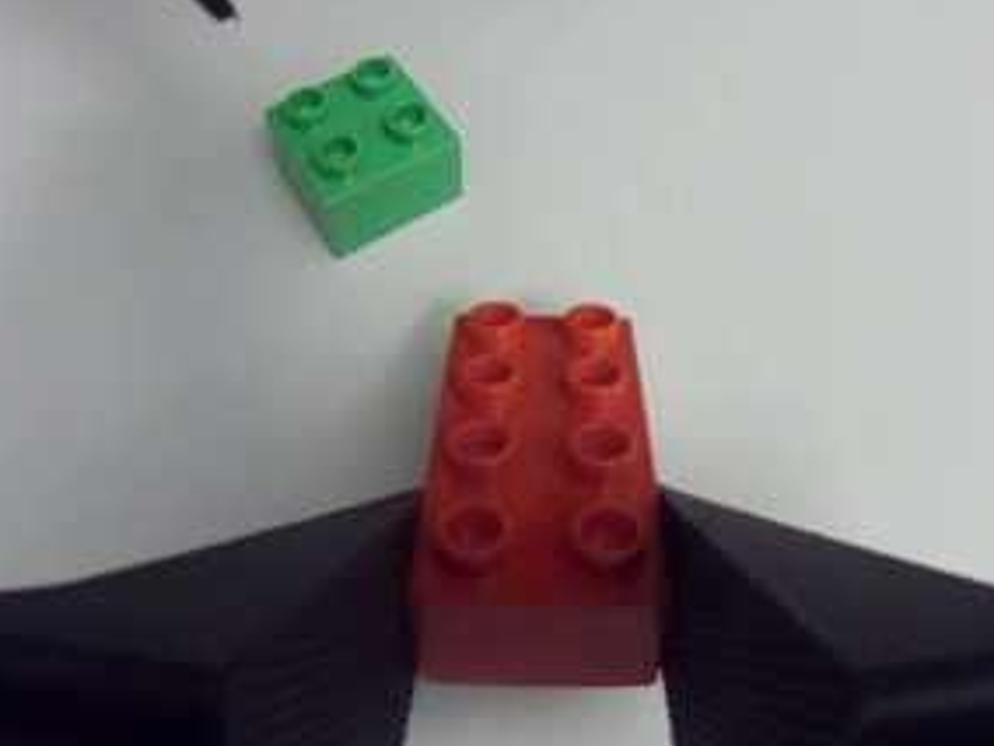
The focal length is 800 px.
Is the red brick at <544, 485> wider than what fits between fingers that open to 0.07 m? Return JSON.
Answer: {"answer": false}
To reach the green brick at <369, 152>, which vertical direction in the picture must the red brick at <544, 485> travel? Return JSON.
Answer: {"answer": "up"}
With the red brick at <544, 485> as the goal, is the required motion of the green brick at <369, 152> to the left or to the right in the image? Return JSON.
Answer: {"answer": "right"}
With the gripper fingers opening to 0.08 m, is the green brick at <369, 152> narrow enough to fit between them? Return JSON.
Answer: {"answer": true}
